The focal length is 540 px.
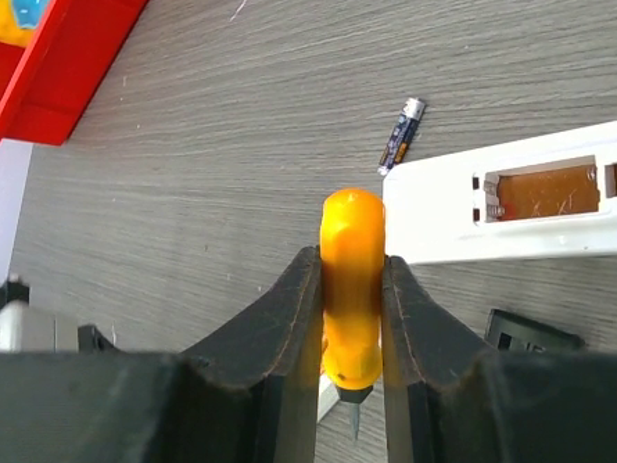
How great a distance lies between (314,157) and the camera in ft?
1.073

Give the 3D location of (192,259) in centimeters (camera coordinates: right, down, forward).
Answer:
(-8.5, 2.0, 41.1)

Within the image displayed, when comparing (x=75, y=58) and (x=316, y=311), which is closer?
(x=316, y=311)

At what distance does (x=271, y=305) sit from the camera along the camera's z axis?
0.103 meters

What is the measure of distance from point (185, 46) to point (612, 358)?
18.67 inches

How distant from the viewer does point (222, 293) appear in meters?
0.378

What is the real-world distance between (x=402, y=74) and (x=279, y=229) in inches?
4.82

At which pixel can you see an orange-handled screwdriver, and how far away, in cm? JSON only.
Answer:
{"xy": [352, 226], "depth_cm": 12.1}

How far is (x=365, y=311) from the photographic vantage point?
0.457ft

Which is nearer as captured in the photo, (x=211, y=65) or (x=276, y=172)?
(x=276, y=172)

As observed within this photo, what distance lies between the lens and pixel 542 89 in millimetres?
224

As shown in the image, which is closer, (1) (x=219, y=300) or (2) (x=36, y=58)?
(1) (x=219, y=300)

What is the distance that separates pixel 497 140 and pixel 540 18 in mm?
58

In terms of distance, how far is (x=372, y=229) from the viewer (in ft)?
0.403

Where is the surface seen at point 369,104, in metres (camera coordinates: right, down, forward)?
(0.034, -0.071, 0.298)

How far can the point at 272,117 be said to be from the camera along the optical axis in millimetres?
361

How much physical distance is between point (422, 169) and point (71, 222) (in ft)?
1.489

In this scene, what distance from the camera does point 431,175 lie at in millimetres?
239
